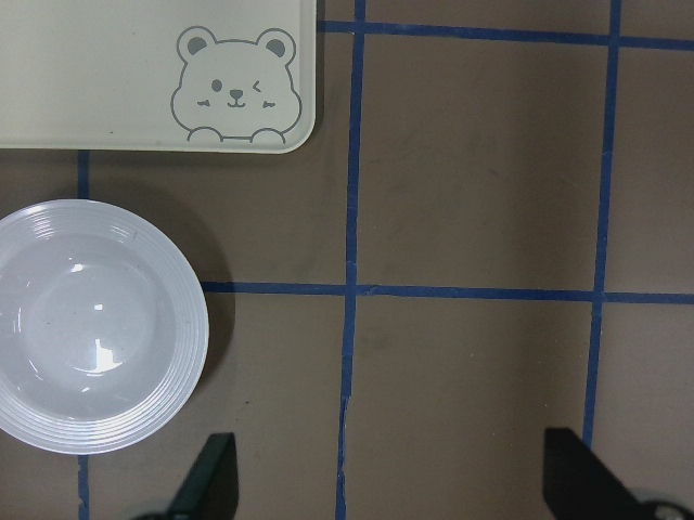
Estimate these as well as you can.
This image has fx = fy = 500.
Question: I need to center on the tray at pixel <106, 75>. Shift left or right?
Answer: left

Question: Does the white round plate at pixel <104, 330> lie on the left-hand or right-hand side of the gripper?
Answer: left

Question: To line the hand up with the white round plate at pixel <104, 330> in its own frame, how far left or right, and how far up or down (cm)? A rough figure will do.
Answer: 24 left, 4 down

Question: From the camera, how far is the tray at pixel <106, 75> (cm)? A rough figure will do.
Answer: 45

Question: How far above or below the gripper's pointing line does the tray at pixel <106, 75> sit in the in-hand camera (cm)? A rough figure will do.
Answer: 19 up

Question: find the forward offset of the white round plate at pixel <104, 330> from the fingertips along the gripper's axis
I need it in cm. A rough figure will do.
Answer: 30

